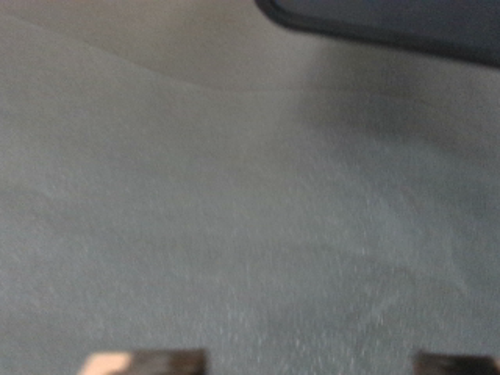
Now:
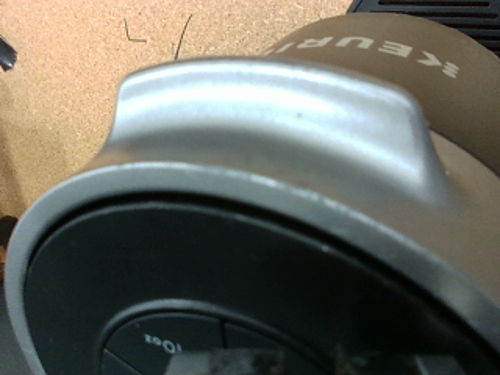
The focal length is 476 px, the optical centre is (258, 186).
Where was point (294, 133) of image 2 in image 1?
out of view
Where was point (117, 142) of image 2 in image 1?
out of view
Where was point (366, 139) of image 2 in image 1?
out of view
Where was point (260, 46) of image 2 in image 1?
out of view
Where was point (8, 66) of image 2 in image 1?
out of view
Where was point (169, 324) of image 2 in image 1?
out of view
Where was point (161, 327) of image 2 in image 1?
out of view
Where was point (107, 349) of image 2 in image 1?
out of view
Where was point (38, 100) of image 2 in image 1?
out of view
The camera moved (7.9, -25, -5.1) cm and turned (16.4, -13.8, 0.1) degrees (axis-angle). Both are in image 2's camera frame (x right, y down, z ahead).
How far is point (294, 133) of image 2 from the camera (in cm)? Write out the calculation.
Same point in image 1: out of view, so can't triangulate
Estimated depth: about 6.8 cm
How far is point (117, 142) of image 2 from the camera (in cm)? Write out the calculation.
Same point in image 1: out of view, so can't triangulate
Estimated depth: about 8.2 cm
